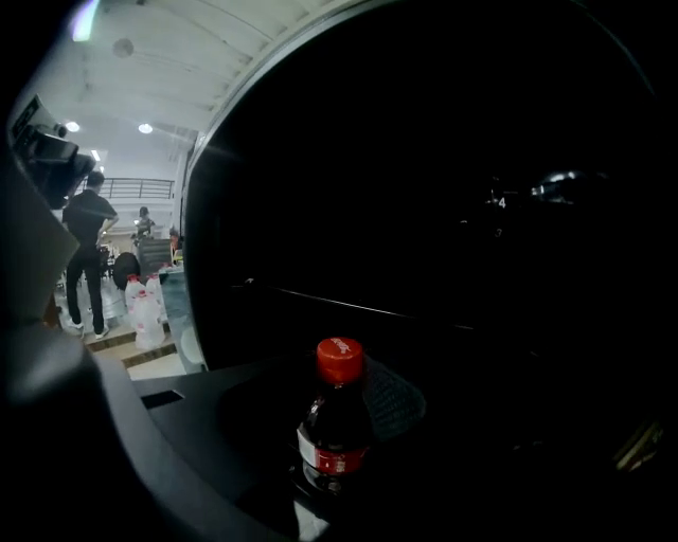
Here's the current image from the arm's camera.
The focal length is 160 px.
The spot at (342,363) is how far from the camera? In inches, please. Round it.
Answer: about 4 in
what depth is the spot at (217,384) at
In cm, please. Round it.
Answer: about 6 cm
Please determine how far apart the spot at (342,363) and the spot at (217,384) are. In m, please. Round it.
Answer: about 0.08 m
